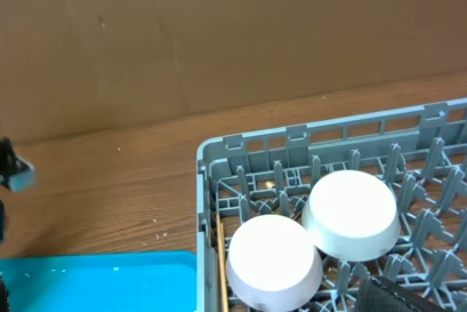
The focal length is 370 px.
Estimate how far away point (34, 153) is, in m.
0.84
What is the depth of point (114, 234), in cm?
62.7
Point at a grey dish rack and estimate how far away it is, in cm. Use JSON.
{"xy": [458, 151], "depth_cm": 54.8}
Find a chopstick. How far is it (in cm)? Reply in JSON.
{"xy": [220, 228], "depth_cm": 56.0}
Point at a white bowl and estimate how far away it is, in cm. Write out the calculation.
Pixel: (273, 260)
Edge pixels: (227, 264), (321, 264)
Apparent size = 321 - 227 = 94 px
True size ≈ 10.8 cm
Depth = focal length * true size / apparent size = 370 * 10.8 / 94 = 42.5 cm
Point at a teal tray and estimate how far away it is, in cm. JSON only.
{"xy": [109, 303], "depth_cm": 54.2}
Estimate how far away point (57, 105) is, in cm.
78.3
